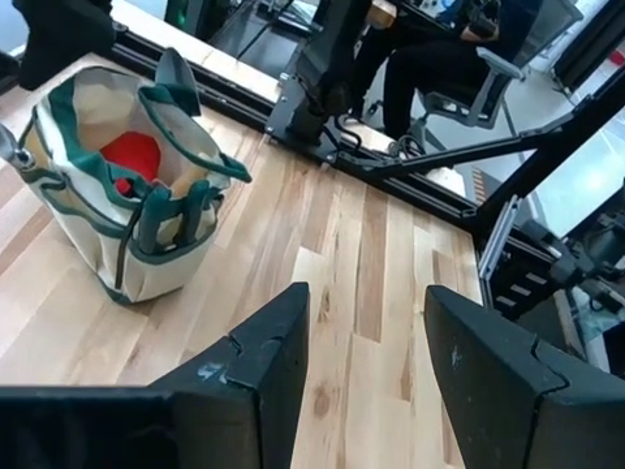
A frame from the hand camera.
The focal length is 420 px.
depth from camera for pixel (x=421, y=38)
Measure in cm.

158.7

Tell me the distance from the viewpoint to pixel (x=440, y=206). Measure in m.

0.759

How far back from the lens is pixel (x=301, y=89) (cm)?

71.7

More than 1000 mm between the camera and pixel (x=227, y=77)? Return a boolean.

false

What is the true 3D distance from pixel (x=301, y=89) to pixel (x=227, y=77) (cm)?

14.1

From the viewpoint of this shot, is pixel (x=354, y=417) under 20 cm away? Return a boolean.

false

